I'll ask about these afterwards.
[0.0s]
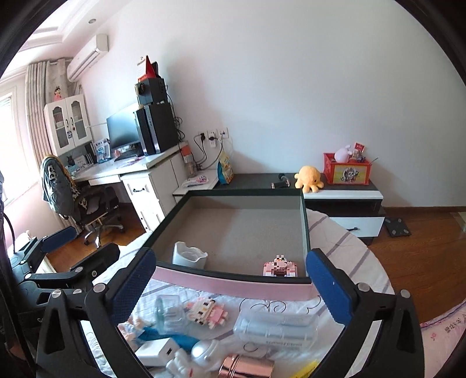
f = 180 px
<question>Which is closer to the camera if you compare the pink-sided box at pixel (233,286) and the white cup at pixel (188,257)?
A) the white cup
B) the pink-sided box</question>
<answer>B) the pink-sided box</answer>
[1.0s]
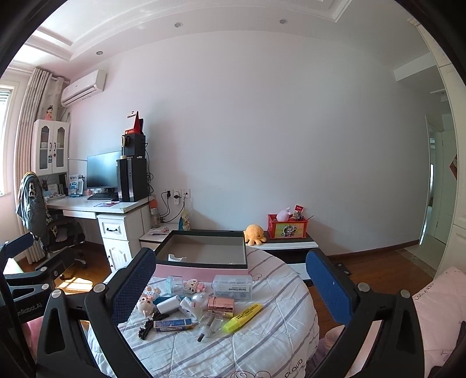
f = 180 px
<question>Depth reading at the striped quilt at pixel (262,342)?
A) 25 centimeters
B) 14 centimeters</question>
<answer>A) 25 centimeters</answer>
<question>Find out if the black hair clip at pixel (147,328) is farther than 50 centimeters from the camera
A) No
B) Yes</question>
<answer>A) No</answer>
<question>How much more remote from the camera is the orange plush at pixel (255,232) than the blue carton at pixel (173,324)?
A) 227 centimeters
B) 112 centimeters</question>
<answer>B) 112 centimeters</answer>
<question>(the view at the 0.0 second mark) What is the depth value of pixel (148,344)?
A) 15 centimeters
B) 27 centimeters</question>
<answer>A) 15 centimeters</answer>
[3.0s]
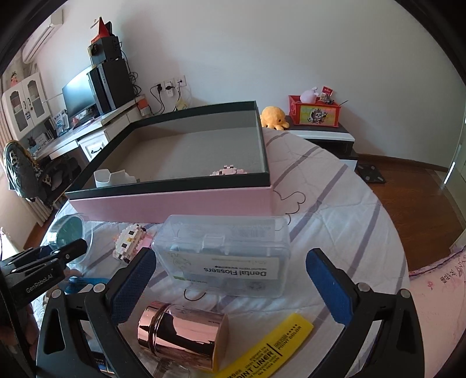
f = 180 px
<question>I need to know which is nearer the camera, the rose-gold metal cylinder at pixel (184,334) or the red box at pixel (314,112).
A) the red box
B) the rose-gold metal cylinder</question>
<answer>B) the rose-gold metal cylinder</answer>
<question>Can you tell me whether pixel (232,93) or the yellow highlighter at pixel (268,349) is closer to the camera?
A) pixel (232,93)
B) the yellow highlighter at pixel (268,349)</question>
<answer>B) the yellow highlighter at pixel (268,349)</answer>
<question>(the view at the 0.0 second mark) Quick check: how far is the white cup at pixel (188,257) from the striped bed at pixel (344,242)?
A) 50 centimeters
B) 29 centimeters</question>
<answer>B) 29 centimeters</answer>
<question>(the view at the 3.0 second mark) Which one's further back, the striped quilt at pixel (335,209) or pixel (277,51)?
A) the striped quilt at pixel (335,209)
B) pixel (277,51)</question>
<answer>B) pixel (277,51)</answer>
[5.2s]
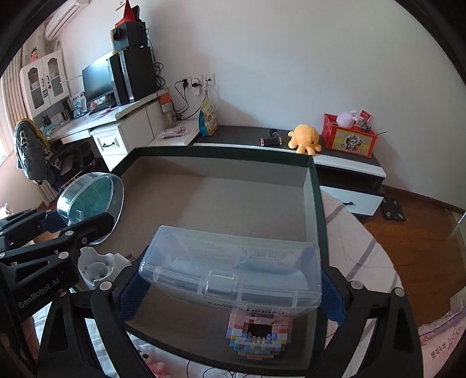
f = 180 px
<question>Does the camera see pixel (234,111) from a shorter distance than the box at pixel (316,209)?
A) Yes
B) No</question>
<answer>B) No</answer>
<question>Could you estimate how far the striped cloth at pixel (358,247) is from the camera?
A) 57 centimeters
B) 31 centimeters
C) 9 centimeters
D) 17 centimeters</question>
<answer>D) 17 centimeters</answer>
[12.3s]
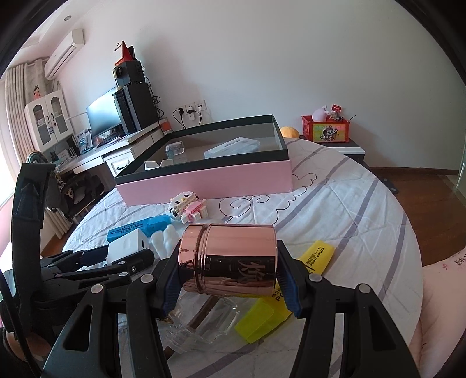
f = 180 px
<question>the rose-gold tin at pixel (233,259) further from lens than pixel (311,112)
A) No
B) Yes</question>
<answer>A) No</answer>
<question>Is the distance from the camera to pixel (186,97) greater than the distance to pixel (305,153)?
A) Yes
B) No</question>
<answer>A) Yes</answer>
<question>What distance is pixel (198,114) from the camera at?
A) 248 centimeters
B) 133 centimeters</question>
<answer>B) 133 centimeters</answer>
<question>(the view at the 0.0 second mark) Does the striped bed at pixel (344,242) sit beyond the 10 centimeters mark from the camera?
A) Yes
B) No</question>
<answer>A) Yes</answer>
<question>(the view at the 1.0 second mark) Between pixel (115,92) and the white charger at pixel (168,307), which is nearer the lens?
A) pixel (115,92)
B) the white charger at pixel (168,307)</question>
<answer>B) the white charger at pixel (168,307)</answer>
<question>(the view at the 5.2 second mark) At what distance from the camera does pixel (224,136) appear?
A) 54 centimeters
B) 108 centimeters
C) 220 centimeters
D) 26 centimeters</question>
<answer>B) 108 centimeters</answer>
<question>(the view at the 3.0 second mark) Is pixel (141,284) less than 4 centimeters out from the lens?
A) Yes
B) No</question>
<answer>B) No</answer>
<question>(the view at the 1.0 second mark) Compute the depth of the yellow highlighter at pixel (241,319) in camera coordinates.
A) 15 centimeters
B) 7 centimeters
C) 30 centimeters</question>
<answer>C) 30 centimeters</answer>
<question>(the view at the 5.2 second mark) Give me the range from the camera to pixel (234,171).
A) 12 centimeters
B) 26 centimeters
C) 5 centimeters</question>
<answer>B) 26 centimeters</answer>
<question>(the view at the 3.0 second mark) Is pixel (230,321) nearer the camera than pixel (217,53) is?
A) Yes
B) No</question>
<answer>A) Yes</answer>
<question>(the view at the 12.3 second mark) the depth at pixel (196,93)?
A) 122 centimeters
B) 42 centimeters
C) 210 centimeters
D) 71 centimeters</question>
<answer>A) 122 centimeters</answer>
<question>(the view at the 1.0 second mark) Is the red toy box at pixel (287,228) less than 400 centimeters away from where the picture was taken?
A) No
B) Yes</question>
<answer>B) Yes</answer>
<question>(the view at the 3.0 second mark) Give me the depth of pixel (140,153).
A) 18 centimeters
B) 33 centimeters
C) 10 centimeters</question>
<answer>B) 33 centimeters</answer>
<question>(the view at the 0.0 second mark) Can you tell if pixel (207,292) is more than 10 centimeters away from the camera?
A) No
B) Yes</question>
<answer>B) Yes</answer>
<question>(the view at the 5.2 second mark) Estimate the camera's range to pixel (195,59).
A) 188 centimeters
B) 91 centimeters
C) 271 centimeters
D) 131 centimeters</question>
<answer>B) 91 centimeters</answer>
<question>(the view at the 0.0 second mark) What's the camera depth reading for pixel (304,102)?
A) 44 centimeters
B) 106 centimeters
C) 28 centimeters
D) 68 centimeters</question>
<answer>B) 106 centimeters</answer>
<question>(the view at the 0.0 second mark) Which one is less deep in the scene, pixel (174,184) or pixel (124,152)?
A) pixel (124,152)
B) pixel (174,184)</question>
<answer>B) pixel (174,184)</answer>
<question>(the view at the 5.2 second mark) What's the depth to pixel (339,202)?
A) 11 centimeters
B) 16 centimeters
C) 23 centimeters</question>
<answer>C) 23 centimeters</answer>
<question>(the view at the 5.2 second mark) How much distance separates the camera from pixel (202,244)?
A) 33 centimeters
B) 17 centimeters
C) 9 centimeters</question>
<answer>C) 9 centimeters</answer>
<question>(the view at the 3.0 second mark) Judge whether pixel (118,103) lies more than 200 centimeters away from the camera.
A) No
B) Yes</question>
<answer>A) No</answer>
